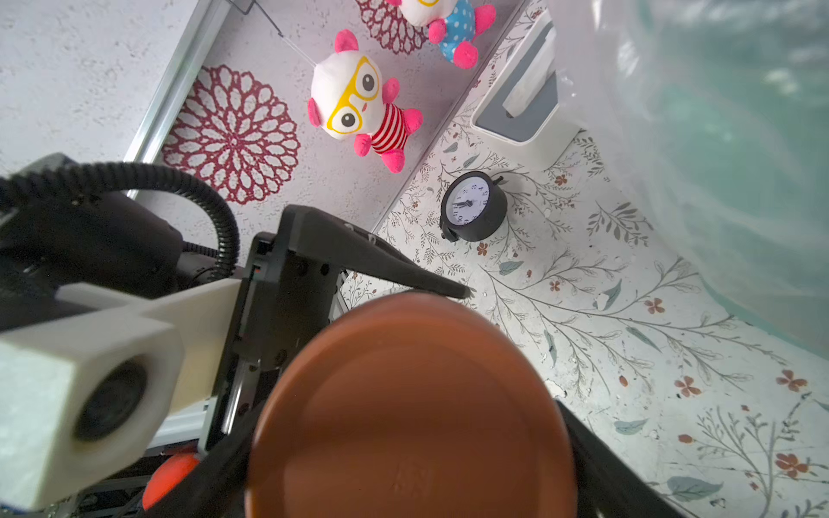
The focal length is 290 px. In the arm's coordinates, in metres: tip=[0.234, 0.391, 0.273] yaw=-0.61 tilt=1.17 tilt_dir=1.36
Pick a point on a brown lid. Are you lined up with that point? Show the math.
Brown lid: pixel (410, 421)
Spot straight below the gripper: (413, 418)
Offset right in the picture ≈ 0.020 m
Offset up in the picture ≈ -0.002 m
Picture right, in the arm's axes = (cos(yaw), sin(yaw)) = (cos(-0.61), sin(-0.61)) = (0.820, -0.573)
Picture up, in the arm's axes = (-sin(yaw), cos(yaw)) = (0.573, 0.820)
Move = offset right × picture right + offset up × picture up = 0.020 × (0.820, -0.573) + (-0.002) × (0.573, 0.820) = (0.015, -0.013) m
Target = tip + move = (0.234, 0.391) + (0.015, -0.013) = (0.249, 0.378) m
Distance to move = √(0.015² + (-0.013)²) = 0.01985 m
Lined up (within 0.02 m)? 0.01985 < 0.02, so yes
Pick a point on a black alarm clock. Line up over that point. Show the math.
Black alarm clock: pixel (473, 207)
Spot straight below the gripper: (413, 418)
Offset right in the picture ≈ -0.075 m (as if seen from straight overhead; perspective puts the point's pixel right of the landing spot)
Offset up in the picture ≈ 0.255 m
Picture right, in the arm's axes = (cos(yaw), sin(yaw)) = (cos(-0.61), sin(-0.61)) = (0.820, -0.573)
Picture up, in the arm's axes = (-sin(yaw), cos(yaw)) = (0.573, 0.820)
Move = offset right × picture right + offset up × picture up = -0.075 × (0.820, -0.573) + 0.255 × (0.573, 0.820) = (0.085, 0.252) m
Target = tip + move = (0.234, 0.391) + (0.085, 0.252) = (0.319, 0.643) m
Distance to move = √(0.085² + 0.252²) = 0.266 m
Lined up to begin with (within 0.02 m)? 0.266 ≥ 0.02, so no
